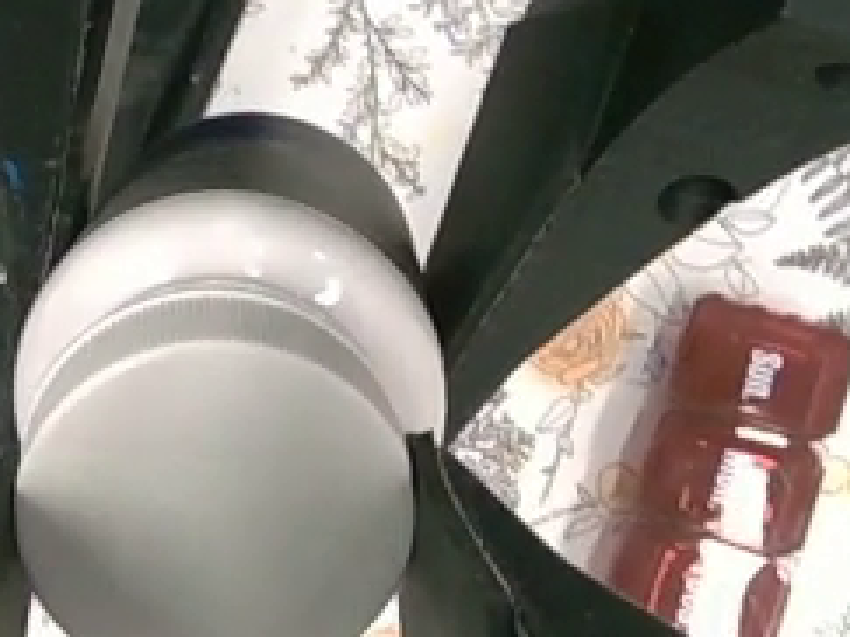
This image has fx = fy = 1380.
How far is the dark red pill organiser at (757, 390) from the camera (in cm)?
31.0
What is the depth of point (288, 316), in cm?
13.4
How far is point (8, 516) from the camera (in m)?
0.13
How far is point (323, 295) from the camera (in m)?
0.15
